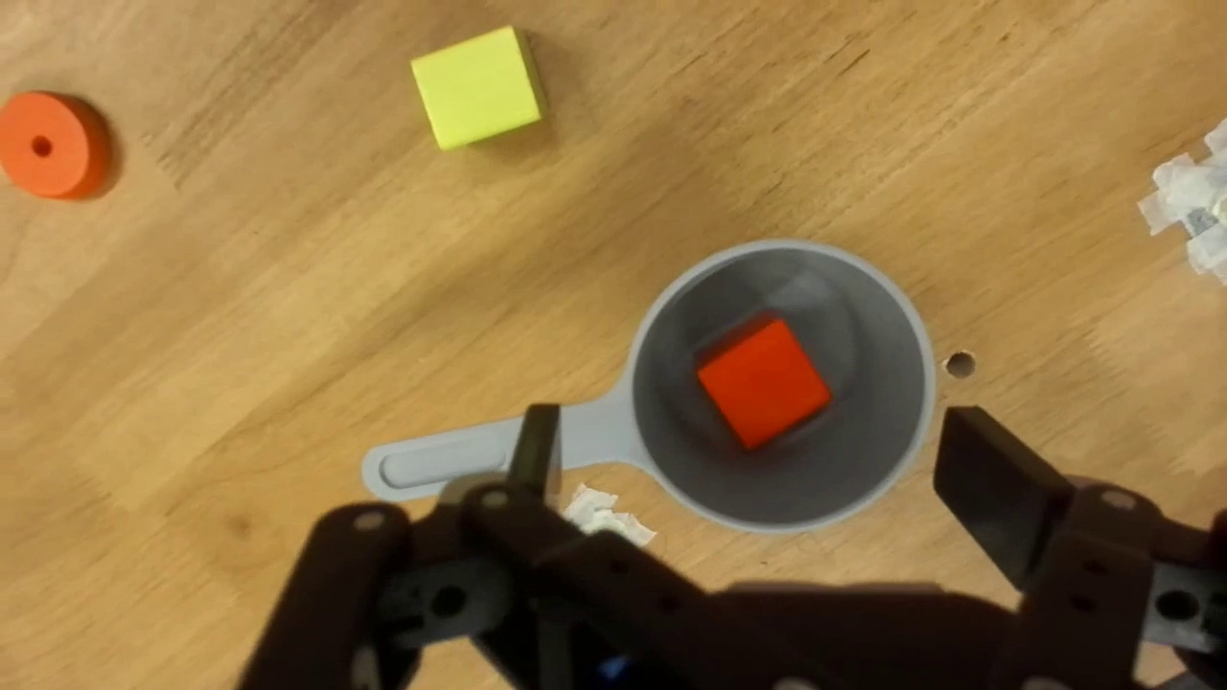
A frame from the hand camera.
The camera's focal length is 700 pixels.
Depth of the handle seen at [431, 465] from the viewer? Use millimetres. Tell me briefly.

The range from the camera to the handle seen at [431, 465] is 213mm.

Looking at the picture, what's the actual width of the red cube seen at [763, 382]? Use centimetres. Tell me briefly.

The width of the red cube seen at [763, 382] is 3cm.

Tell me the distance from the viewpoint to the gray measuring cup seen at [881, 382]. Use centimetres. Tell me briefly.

From the lens, the gray measuring cup seen at [881, 382] is about 22cm away.

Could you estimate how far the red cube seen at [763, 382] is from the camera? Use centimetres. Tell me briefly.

The distance between the lens and the red cube seen at [763, 382] is 23cm.

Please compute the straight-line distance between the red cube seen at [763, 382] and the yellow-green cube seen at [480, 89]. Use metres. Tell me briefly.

The red cube seen at [763, 382] and the yellow-green cube seen at [480, 89] are 0.13m apart.

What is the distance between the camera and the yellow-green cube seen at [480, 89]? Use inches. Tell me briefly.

The camera is separated from the yellow-green cube seen at [480, 89] by 9in.

